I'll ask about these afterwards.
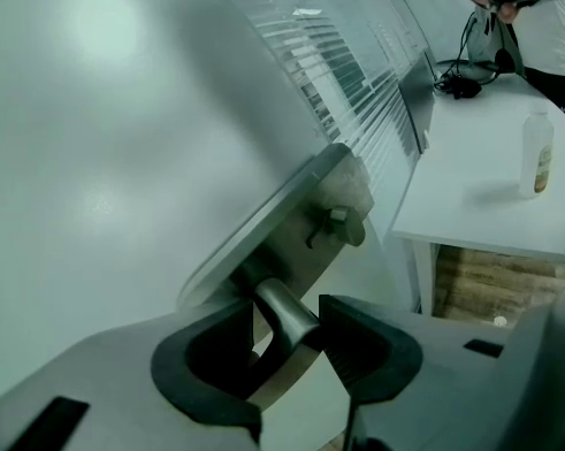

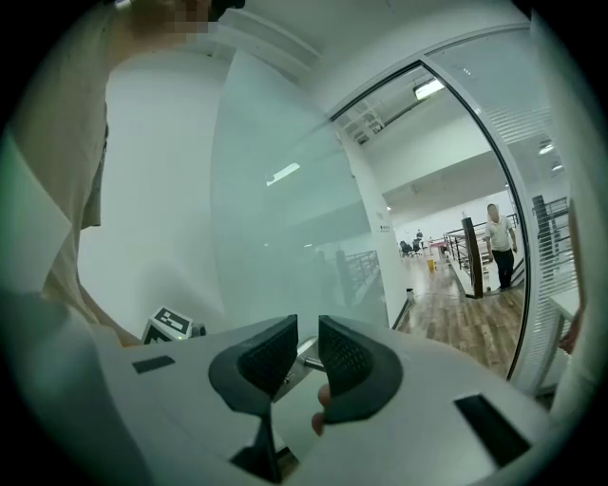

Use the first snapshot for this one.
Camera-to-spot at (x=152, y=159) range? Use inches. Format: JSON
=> {"answer_in": 5.3}
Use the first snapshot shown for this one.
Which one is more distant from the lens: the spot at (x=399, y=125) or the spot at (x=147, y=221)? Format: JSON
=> {"answer": "spot at (x=399, y=125)"}
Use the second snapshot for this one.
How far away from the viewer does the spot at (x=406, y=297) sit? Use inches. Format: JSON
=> {"answer_in": 84.2}
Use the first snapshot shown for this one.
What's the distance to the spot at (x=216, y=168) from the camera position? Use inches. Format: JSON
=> {"answer_in": 6.8}
